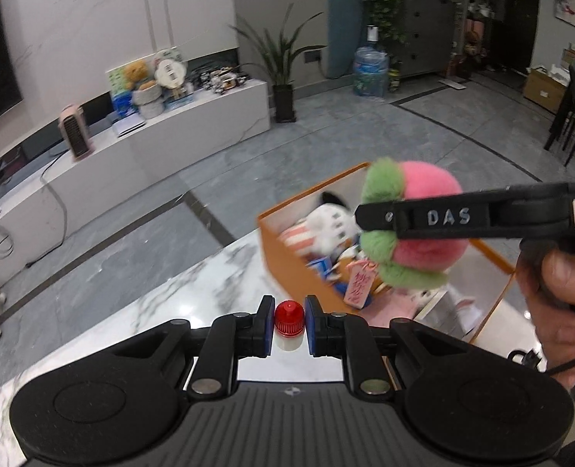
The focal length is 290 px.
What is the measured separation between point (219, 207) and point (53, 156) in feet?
3.255

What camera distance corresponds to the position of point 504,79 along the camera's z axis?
119.78 inches

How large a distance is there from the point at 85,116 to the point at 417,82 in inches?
107.81

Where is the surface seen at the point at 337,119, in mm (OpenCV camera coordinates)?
(309, -718, 1696)

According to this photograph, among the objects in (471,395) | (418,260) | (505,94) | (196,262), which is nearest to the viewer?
(471,395)

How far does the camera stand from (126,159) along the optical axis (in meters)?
1.149

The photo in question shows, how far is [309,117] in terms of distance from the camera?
1.727 meters

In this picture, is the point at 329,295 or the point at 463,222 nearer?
the point at 463,222

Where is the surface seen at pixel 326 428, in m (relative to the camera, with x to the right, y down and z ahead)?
(0.008, 0.039, 0.048)

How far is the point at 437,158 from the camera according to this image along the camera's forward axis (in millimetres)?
1369

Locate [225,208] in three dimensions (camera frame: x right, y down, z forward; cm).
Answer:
(-25.5, -10.2, 116.7)

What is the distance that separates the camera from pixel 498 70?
344.9 cm

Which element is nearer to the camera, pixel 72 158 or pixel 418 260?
pixel 418 260

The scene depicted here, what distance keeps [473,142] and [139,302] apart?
1.945 metres

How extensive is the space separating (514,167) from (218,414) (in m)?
1.946

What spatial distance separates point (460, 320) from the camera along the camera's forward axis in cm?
34.1

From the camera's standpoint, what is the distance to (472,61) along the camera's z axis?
3073 millimetres

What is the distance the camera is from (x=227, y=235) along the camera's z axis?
106.5 cm

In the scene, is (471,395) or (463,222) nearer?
(471,395)

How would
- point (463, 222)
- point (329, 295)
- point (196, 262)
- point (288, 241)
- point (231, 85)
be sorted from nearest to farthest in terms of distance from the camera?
point (463, 222) < point (329, 295) < point (288, 241) < point (196, 262) < point (231, 85)

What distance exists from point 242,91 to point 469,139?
143.5 centimetres

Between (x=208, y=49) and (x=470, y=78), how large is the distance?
3.252m

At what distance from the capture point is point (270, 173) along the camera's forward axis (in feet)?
4.317
